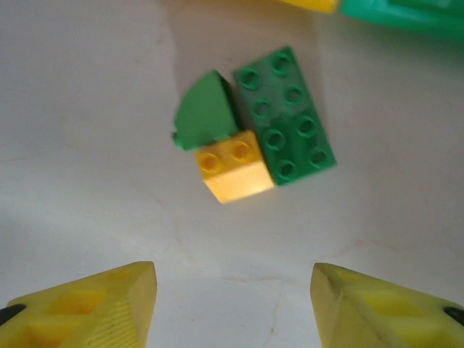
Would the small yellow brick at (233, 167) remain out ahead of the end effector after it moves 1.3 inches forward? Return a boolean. True
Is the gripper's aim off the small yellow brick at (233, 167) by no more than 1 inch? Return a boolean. True
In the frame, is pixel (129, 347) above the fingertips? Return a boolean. False
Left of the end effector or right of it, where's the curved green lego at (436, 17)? right
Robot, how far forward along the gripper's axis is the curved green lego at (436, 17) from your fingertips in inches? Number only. 2.3
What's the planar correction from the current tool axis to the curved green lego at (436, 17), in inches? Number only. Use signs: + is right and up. (3.1, 3.0)
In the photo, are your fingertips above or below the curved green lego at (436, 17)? Below
